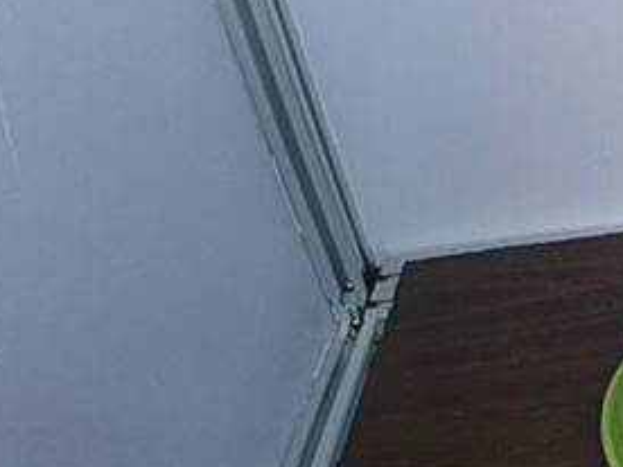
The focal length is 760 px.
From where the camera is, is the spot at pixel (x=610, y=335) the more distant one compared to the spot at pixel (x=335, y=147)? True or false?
false
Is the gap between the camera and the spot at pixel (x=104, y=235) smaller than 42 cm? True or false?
true
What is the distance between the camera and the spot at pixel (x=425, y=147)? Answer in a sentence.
I'd estimate 48.4 cm.
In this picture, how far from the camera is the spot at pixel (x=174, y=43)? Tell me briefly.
39.2 cm.
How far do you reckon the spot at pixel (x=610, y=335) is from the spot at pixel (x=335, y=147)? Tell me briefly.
Estimated: 22.6 cm.
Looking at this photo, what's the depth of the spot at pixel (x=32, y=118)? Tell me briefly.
Looks like 28.8 cm.
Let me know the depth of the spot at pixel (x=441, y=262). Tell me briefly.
Close to 47.4 cm.
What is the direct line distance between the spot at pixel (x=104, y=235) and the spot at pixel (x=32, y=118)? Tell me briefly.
Somewhere around 6.1 cm.
